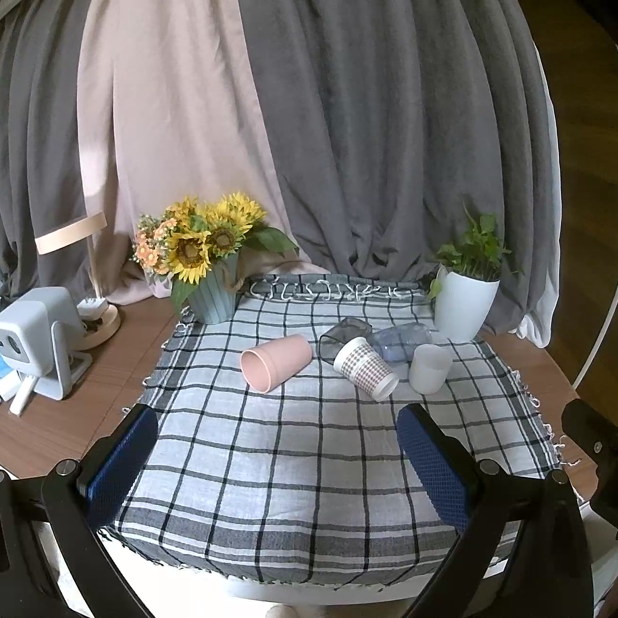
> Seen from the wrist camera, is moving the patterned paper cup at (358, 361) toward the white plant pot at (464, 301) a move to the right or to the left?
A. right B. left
A
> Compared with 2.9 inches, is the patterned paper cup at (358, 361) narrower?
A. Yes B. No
A
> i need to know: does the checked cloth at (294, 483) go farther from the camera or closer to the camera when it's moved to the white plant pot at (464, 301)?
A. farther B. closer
A
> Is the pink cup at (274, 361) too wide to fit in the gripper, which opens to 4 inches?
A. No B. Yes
A
